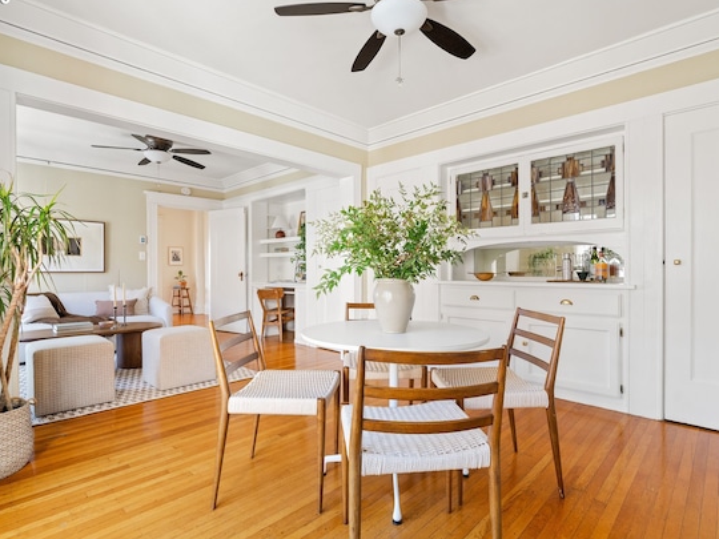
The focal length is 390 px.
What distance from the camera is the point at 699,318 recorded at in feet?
8.08

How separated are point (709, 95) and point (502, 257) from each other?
6.53ft

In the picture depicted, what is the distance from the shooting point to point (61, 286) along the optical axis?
5452 millimetres

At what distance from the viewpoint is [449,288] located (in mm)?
3827

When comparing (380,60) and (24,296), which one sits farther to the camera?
(380,60)

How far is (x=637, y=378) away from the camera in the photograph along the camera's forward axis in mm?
2699

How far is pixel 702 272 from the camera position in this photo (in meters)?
2.45

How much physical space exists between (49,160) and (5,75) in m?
3.71

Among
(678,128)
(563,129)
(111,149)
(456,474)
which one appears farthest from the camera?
(111,149)

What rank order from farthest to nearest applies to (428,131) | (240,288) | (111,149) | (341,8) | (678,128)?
1. (240,288)
2. (111,149)
3. (428,131)
4. (678,128)
5. (341,8)

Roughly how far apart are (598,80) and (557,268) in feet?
5.20

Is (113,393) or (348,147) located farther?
(348,147)

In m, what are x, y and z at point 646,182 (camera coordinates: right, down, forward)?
(2.05, -0.62, 2.67)

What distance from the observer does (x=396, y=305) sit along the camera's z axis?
1.93 m

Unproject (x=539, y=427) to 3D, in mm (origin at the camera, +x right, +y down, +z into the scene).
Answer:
(1192, 1044, 2496)

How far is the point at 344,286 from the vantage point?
4554mm

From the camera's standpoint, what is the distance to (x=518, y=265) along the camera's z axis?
3808mm

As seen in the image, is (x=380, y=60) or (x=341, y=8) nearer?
(x=341, y=8)

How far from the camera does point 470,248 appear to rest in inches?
148

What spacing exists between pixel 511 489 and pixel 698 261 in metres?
1.98

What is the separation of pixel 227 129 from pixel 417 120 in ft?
6.27

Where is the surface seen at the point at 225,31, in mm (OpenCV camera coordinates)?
(-900, -1614, 2666)

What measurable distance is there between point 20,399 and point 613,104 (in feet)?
14.1
